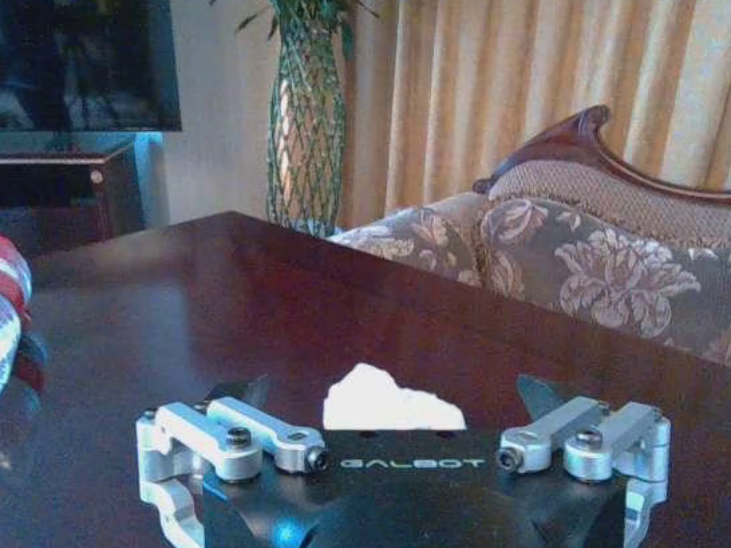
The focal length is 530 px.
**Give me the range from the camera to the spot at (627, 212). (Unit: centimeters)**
136.3

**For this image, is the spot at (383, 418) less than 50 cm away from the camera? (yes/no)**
Yes.

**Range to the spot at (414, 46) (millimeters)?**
2322

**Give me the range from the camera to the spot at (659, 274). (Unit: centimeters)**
120.2

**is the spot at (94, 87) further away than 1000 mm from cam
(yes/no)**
Yes.

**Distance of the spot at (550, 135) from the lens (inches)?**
60.2

